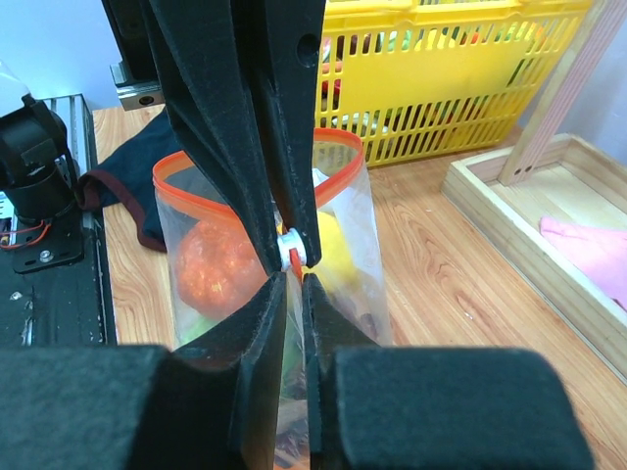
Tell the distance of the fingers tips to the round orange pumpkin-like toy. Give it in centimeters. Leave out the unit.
8.2

